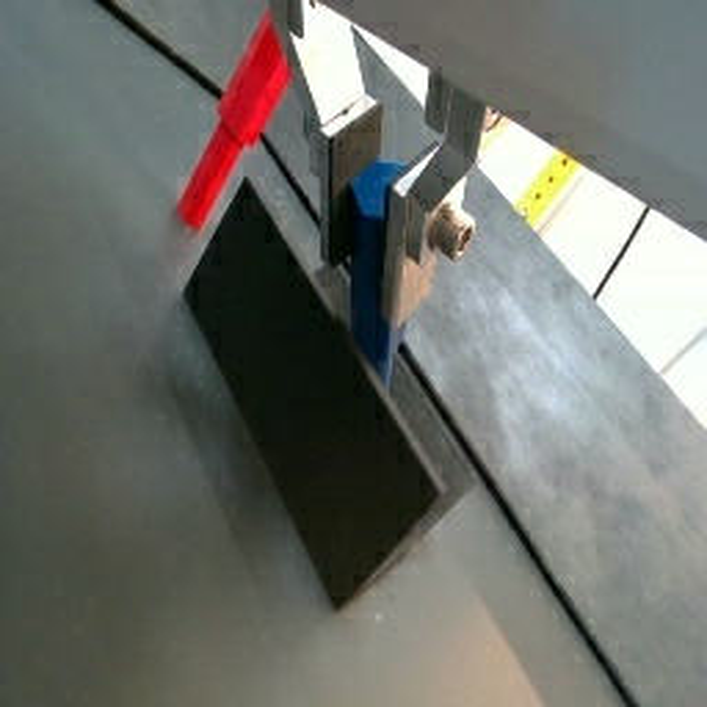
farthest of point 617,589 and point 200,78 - point 200,78
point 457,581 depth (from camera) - 21.7 centimetres
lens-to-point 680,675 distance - 29.7 centimetres
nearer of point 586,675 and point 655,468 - point 586,675
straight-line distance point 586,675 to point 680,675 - 8.6 centimetres
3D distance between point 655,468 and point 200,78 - 49.8 centimetres
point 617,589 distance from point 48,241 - 38.1 centimetres
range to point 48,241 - 14.6 centimetres
